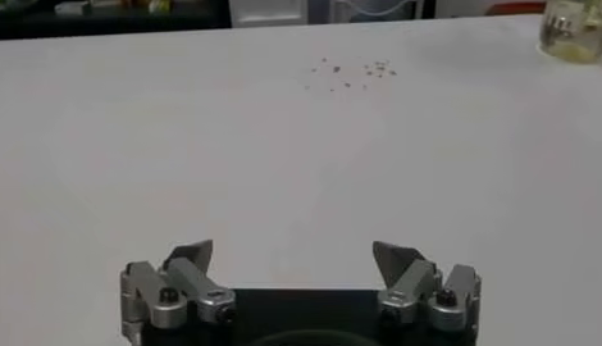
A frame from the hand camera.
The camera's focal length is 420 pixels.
From the camera's viewpoint, the farther of the spot at pixel x=222, y=127 and the spot at pixel x=149, y=55 is the spot at pixel x=149, y=55.
Subtracting the depth of the spot at pixel x=1, y=326 from that of the spot at pixel x=460, y=3 gives 164.6 cm.
Along the camera's viewing axis, the spot at pixel x=269, y=233 is 32.6 cm out.
Relative to the camera, the spot at pixel x=27, y=65 sits at a depth of 57.2 cm.
The estimated depth of the spot at pixel x=173, y=136 from the camera is 42.8 cm.
